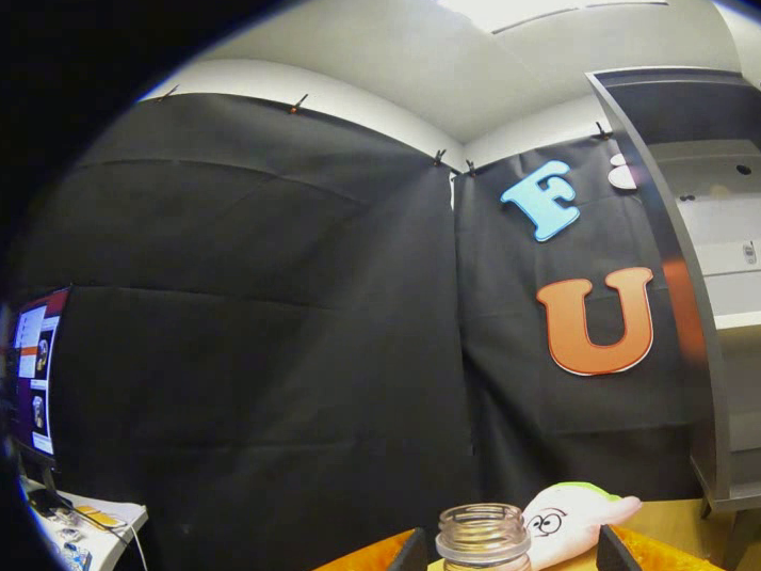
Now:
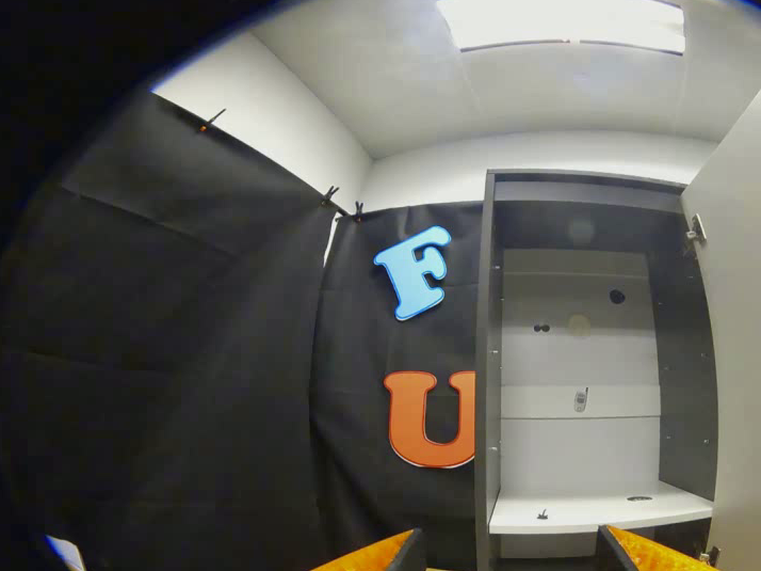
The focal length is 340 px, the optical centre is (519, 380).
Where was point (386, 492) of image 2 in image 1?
[548, 411]
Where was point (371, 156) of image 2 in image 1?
[459, 141]
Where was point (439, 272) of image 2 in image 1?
[568, 195]
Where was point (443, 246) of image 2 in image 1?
[565, 174]
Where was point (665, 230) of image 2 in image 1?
[750, 103]
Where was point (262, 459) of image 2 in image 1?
[408, 387]
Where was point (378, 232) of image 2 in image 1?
[497, 178]
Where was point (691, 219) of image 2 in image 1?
[759, 85]
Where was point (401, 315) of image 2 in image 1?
[541, 237]
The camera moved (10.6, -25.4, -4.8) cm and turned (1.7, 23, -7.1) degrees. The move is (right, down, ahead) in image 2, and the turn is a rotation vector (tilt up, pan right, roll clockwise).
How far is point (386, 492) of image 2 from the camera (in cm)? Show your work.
Same point in image 1: (548, 411)
Lens distortion: too large to triangulate
Depth ≈ 87.7 cm
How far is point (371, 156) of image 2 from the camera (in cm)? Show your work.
Same point in image 1: (459, 141)
Lens distortion: too large to triangulate
Depth ≈ 162.8 cm
